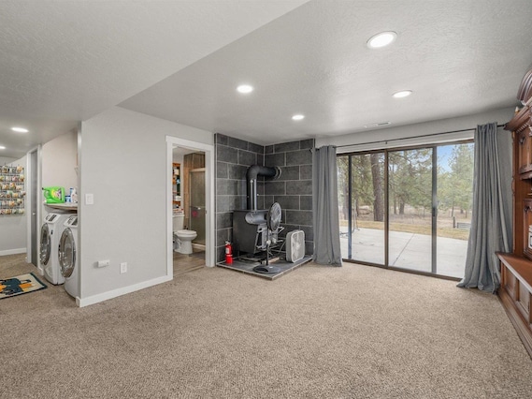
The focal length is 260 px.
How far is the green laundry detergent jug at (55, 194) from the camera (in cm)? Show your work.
Endpoints: (43, 195), (65, 195)
Physical span ≈ 33.1 cm
Apparent span = 65 − 43 = 22 px
Distance = focal length × physical span / apparent span = 260 × 33.1 / 22 = 391.2 cm
